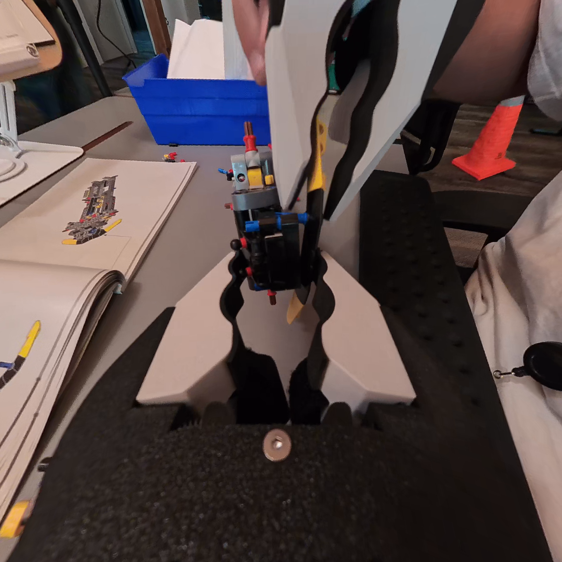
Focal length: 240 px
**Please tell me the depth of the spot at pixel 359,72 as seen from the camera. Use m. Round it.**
0.12m

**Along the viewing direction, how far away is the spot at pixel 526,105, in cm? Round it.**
280cm

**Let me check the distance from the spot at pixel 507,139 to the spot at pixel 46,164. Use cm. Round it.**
242cm

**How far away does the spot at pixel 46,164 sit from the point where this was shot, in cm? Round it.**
39cm

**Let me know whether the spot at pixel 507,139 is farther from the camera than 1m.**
yes

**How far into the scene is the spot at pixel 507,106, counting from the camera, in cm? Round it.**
148cm

